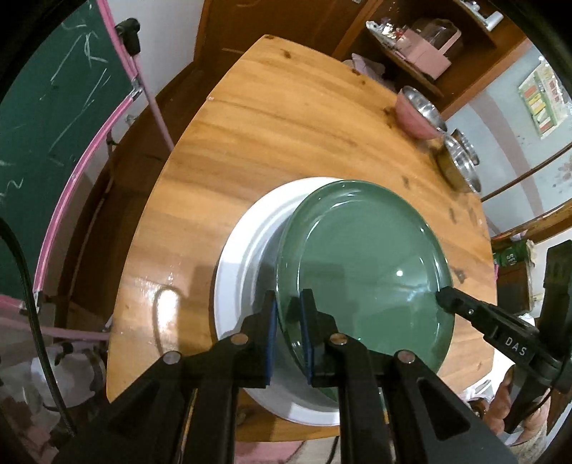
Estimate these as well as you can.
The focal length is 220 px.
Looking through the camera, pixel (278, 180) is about 8.1 inches away.
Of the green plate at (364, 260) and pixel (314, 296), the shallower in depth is pixel (314, 296).
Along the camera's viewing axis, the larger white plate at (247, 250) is 6.2 inches out.
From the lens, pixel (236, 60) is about 41.2 inches away.
